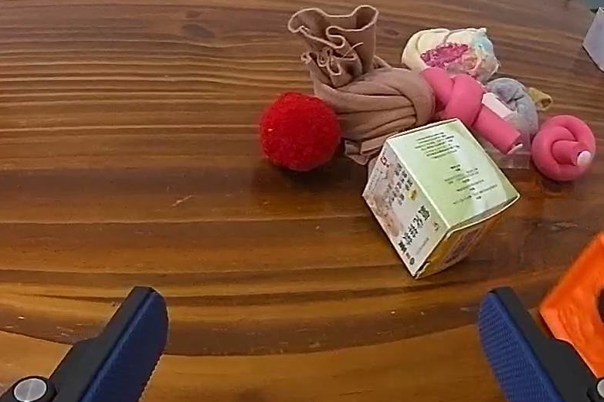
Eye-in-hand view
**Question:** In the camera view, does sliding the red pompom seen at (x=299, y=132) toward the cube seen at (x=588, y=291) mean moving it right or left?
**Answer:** right

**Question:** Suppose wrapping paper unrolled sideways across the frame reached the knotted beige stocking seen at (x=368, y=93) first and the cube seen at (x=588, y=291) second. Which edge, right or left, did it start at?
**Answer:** left

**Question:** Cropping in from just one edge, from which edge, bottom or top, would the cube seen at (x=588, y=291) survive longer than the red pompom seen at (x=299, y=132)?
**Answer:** top

